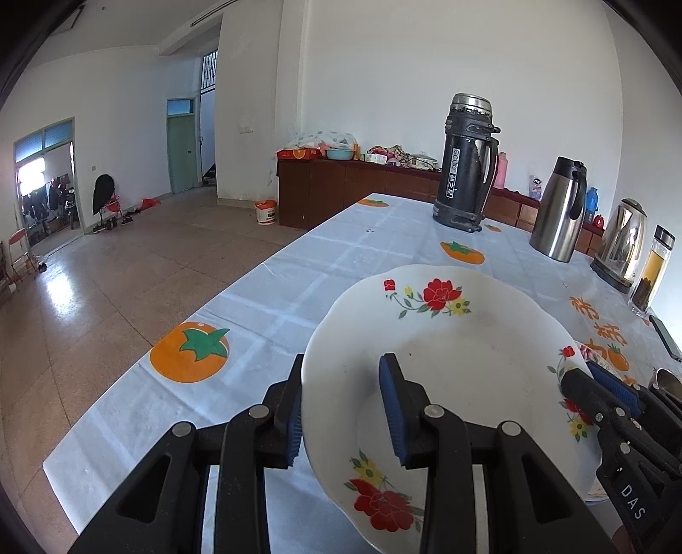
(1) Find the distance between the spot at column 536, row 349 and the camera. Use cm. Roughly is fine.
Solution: 13 centimetres
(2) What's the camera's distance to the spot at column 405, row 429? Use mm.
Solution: 72 millimetres
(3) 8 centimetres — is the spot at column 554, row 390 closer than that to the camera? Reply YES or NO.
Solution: NO
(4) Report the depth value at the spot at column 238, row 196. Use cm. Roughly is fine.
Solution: 338 centimetres
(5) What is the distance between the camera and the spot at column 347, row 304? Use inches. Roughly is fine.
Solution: 5 inches
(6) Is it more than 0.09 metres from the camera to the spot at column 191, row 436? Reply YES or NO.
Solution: NO
